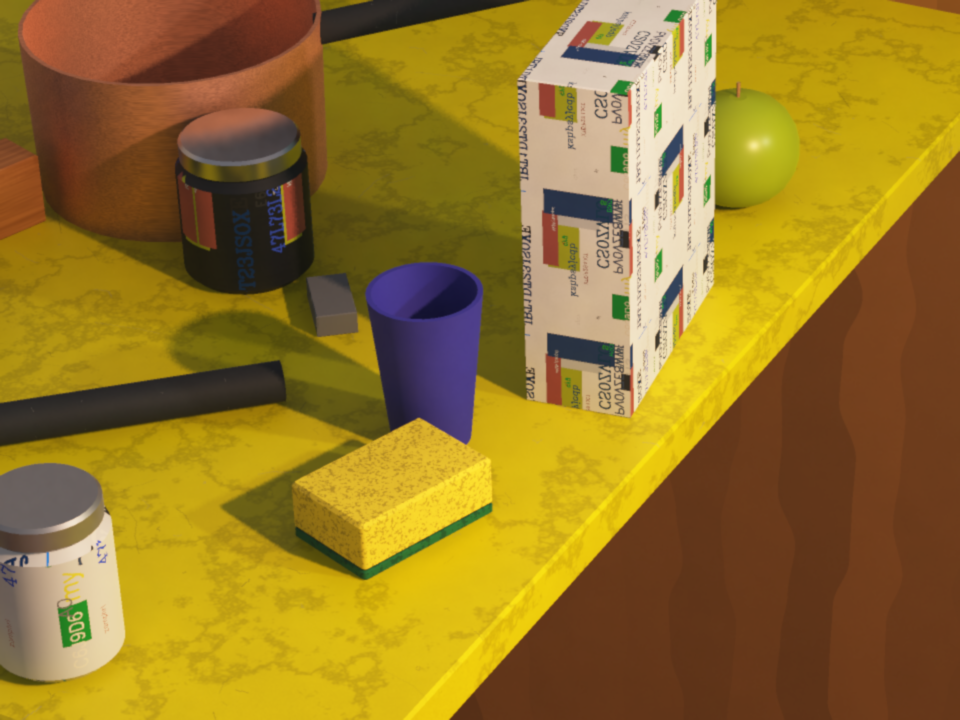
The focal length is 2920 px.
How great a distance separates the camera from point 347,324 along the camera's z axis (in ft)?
5.901

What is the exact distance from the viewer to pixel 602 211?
164.4 centimetres

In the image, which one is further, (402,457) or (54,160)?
(54,160)

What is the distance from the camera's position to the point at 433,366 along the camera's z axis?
1642mm

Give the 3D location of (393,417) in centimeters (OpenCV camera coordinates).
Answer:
(-5.0, 3.3, 167.8)

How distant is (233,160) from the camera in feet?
5.899

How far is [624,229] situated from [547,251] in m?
0.052

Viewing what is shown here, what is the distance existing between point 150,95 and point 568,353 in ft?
1.117

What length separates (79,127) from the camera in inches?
74.02

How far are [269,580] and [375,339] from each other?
0.158 m

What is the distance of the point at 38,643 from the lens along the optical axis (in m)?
1.495

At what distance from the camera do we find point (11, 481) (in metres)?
1.500

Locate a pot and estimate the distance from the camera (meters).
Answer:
(139,127), 1.862 meters

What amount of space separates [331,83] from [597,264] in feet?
1.609

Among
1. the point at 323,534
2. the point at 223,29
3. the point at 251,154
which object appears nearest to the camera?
the point at 323,534

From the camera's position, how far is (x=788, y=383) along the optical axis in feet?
7.896

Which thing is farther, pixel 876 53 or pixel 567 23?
pixel 876 53

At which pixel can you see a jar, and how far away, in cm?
(244, 201), 180.5 cm

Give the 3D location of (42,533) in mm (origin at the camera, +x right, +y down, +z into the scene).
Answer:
(-219, 87, 1462)
